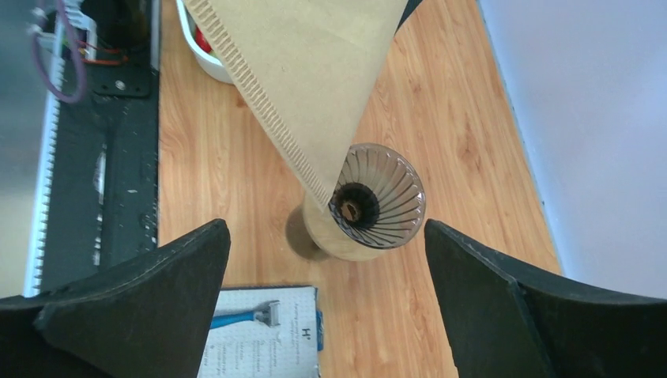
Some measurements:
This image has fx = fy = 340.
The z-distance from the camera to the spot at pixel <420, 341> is 20.3in.
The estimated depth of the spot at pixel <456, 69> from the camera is 29.0in.
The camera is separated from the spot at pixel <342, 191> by 15.4in.
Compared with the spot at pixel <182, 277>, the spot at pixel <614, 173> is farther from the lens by 19.5in.
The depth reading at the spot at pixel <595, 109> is 24.5in.
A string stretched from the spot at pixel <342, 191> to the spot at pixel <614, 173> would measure 20.7in.
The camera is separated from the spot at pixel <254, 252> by 18.5in.
